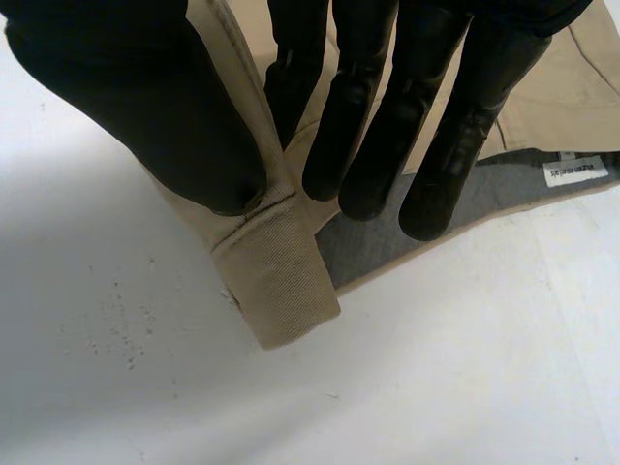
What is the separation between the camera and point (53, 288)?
0.458 ft

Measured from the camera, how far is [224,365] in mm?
154

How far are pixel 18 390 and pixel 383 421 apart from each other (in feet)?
0.473

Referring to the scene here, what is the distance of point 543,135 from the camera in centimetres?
23.8

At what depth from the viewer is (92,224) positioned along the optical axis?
14.8cm

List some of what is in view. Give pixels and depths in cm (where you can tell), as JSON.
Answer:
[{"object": "small white label", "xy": [573, 171], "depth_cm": 27.6}, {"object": "white table", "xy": [436, 388], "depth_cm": 18.7}, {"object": "ribbed waistband", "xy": [281, 281]}]

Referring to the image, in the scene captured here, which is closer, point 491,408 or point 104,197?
point 104,197

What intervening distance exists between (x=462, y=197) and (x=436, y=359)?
0.309 ft

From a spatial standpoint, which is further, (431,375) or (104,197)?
(431,375)

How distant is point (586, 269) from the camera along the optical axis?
258 mm

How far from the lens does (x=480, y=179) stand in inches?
9.20

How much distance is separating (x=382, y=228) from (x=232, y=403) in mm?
106

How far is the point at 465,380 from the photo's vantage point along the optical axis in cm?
19.6

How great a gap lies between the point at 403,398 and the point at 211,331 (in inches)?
3.76

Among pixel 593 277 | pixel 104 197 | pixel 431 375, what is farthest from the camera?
pixel 593 277

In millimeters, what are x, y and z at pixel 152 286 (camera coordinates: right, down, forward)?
(-61, 23, 151)

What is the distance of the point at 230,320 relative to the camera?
0.521 ft

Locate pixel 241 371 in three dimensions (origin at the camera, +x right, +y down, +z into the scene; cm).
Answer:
(-2.7, 5.8, 15.6)
